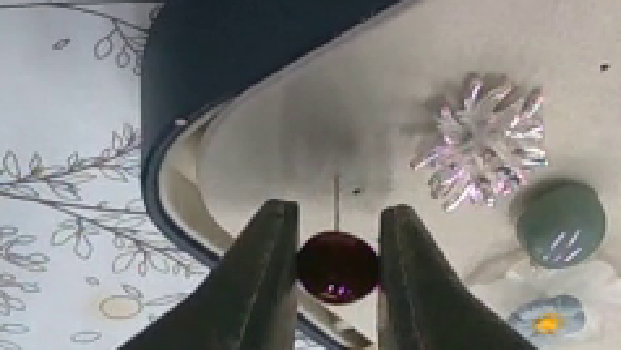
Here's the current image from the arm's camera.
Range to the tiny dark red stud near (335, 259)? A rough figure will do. Estimated at 0.14 meters.
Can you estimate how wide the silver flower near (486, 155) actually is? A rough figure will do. 0.02 meters or so.
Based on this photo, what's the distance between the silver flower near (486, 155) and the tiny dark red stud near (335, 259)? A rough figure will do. Around 0.03 meters.
